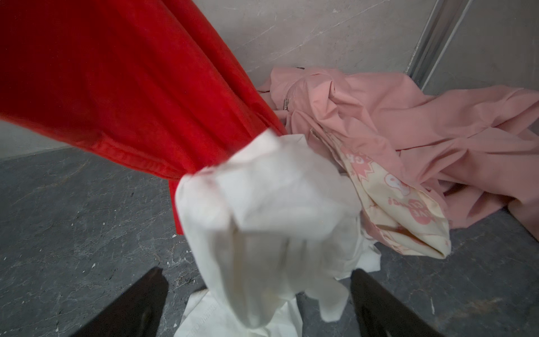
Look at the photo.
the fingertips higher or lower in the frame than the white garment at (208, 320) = higher
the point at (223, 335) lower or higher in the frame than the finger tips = lower
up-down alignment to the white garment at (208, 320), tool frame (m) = 0.172 down
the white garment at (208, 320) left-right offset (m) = 0.060 to the left
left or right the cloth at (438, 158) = right
